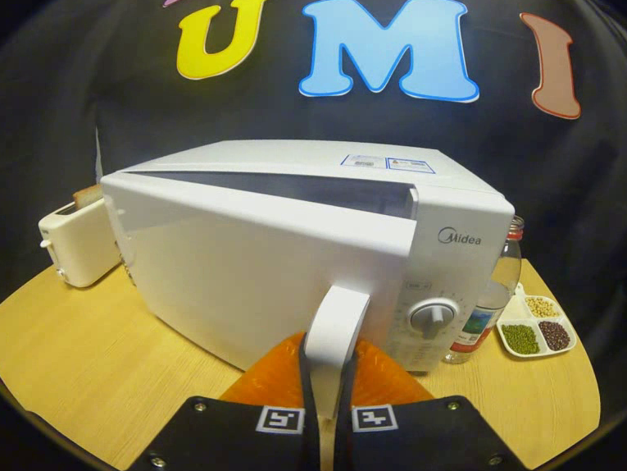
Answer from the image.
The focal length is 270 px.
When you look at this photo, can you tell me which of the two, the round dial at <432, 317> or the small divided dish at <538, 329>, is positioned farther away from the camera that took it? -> the small divided dish
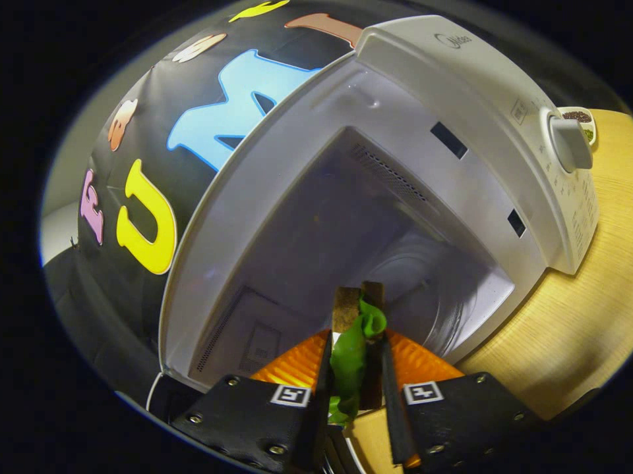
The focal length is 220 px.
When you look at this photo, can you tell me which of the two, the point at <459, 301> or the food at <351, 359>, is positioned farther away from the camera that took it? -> the point at <459, 301>
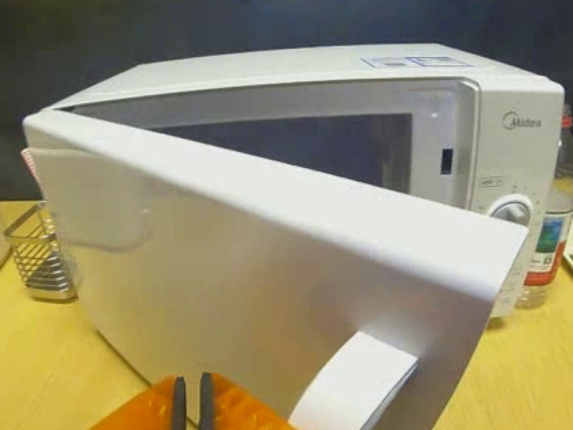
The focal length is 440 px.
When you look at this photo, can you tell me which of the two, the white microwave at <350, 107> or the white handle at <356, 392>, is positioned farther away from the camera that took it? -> the white microwave
